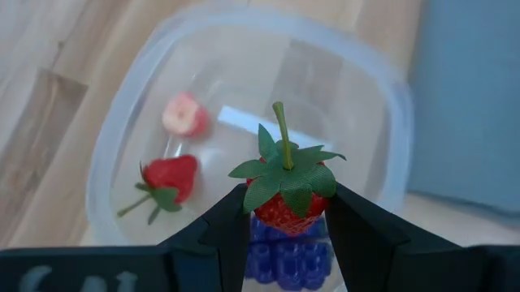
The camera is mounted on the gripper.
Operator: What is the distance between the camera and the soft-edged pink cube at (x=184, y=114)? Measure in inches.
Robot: The camera is 6.7 in from the soft-edged pink cube at (x=184, y=114).
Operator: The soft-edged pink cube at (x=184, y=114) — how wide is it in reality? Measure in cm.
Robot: My estimate is 2.9 cm.
